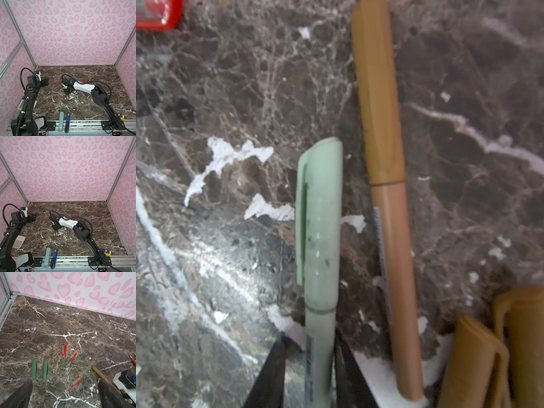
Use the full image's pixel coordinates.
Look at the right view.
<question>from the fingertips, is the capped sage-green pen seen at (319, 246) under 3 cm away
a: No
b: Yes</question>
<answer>a</answer>
